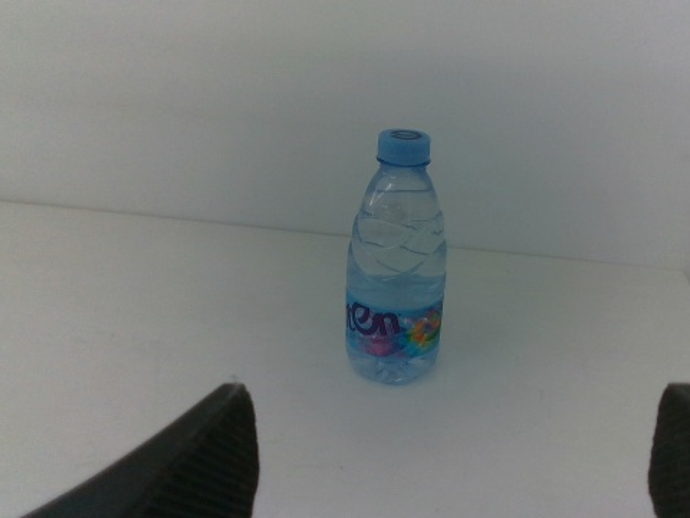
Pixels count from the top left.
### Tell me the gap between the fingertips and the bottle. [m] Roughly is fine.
0.28

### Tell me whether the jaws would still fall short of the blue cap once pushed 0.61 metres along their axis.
no

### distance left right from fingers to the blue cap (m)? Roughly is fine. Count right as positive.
-0.02

